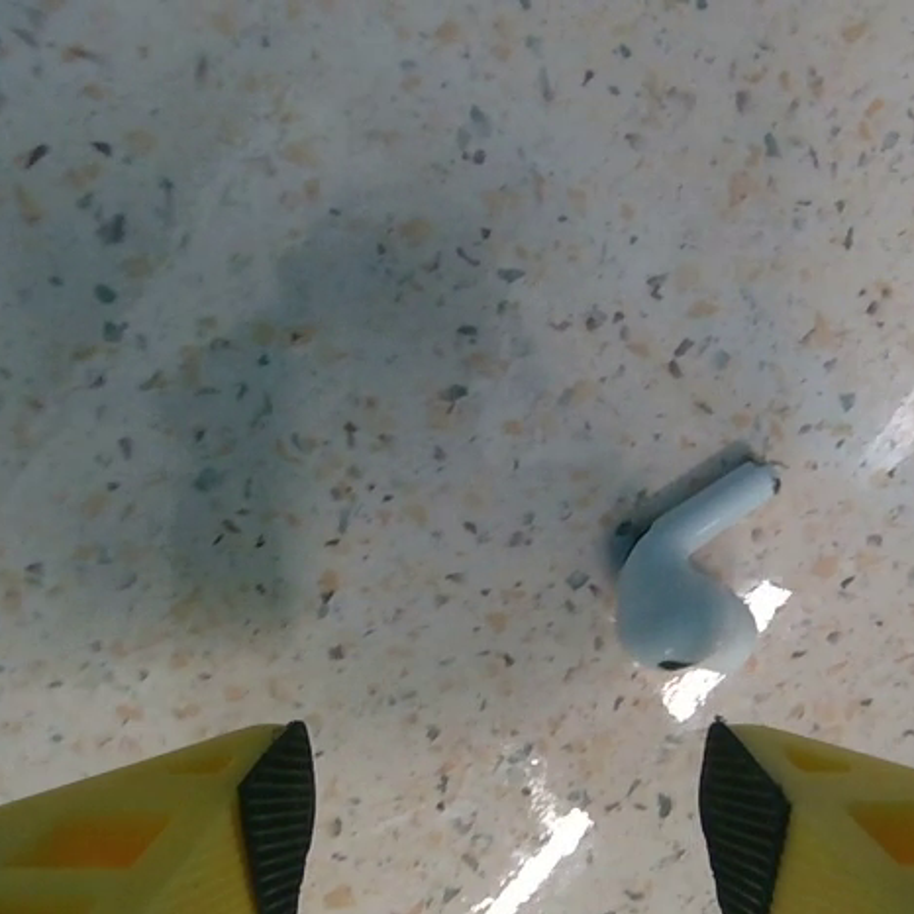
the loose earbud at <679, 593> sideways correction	right 24 millimetres
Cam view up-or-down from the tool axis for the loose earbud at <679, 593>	up
